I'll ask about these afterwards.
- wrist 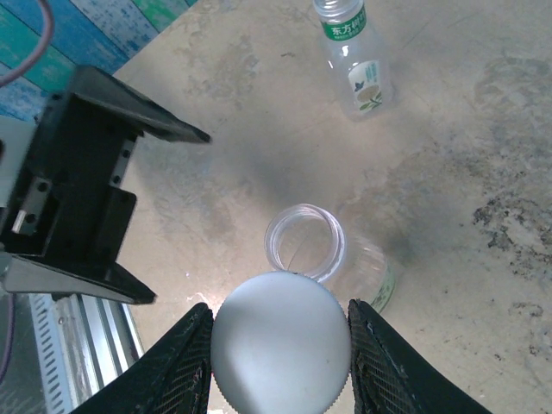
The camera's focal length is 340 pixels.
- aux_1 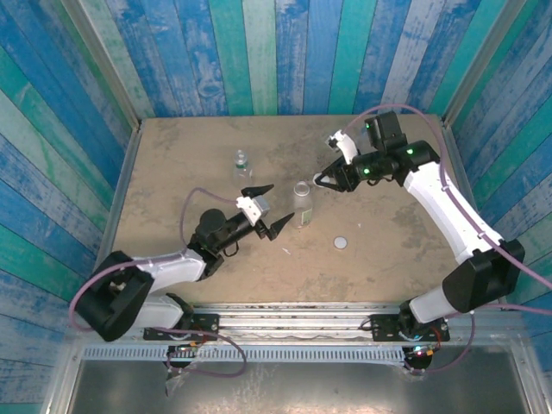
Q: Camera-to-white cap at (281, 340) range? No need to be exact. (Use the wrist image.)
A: Roughly 0.09 m.
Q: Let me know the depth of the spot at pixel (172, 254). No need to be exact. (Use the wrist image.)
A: Somewhere near 0.43 m.
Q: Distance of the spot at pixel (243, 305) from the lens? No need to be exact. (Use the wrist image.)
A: The spot at pixel (243, 305) sits about 0.09 m away.
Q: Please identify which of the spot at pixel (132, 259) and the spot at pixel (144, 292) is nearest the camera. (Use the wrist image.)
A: That would be the spot at pixel (144, 292).
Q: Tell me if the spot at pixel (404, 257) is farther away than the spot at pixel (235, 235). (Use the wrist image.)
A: no
